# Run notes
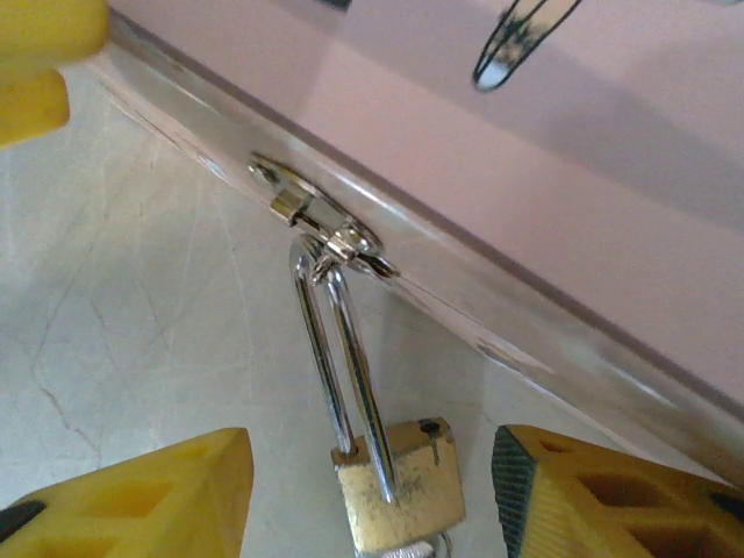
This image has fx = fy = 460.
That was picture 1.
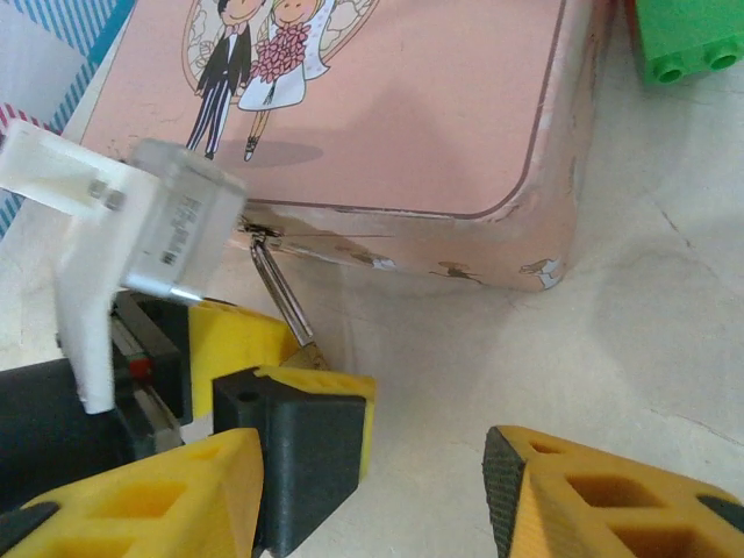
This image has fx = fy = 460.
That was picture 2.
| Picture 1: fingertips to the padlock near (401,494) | 26 millimetres. |
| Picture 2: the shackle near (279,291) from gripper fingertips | 136 millimetres. |
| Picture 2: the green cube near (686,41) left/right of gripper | Right. |
